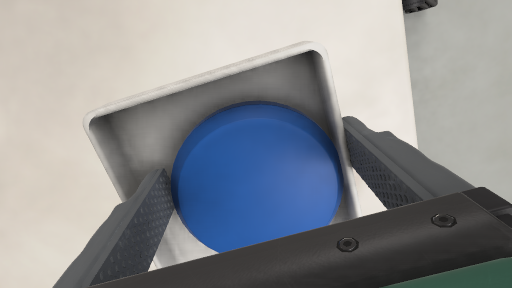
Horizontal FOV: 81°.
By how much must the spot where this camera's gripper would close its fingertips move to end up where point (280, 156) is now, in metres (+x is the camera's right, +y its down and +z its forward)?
(0.014, -0.004, -0.024)

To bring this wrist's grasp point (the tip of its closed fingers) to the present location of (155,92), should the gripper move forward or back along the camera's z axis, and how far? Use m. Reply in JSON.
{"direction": "back", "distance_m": 0.035}

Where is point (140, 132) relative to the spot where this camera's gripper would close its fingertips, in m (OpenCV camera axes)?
(-0.067, -0.018, -0.005)

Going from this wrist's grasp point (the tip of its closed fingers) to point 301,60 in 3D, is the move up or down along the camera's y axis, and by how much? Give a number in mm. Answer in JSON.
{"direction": "up", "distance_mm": 57}

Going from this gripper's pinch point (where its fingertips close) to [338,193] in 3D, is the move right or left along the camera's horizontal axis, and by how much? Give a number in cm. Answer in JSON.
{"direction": "right", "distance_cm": 4.9}

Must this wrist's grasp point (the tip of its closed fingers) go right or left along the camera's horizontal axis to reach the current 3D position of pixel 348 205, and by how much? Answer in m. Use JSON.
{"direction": "right", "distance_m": 0.060}

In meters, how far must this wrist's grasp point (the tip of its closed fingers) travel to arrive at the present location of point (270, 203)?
0.03

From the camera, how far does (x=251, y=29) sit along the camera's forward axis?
49.5cm

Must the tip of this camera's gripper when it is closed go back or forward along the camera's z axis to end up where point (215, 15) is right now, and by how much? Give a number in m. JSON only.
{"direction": "forward", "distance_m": 0.301}

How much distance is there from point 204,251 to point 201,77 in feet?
0.41

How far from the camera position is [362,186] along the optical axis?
597 millimetres

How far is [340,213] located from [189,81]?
12.8 cm

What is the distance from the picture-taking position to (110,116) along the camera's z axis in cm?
17.5

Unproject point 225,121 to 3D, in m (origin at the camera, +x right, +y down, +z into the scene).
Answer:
(-0.016, -0.012, 0.161)

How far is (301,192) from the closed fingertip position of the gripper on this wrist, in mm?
36

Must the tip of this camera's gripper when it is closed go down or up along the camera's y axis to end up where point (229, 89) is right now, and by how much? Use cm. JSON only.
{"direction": "up", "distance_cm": 4.2}

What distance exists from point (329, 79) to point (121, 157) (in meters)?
0.12

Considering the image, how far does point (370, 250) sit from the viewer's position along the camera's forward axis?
62 mm

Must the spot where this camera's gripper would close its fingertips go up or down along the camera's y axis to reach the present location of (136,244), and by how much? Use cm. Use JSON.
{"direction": "down", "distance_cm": 3.3}

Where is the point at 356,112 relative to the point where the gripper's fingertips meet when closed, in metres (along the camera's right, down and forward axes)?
(0.183, -0.068, 0.361)
